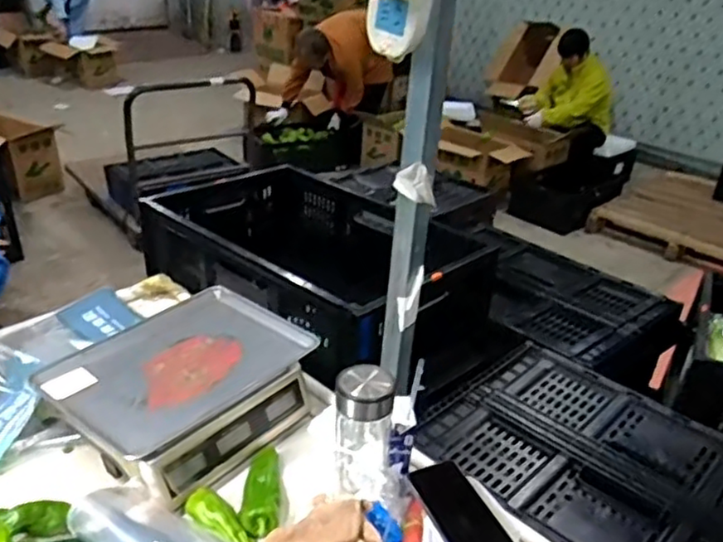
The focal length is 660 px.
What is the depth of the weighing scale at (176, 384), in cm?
96.2
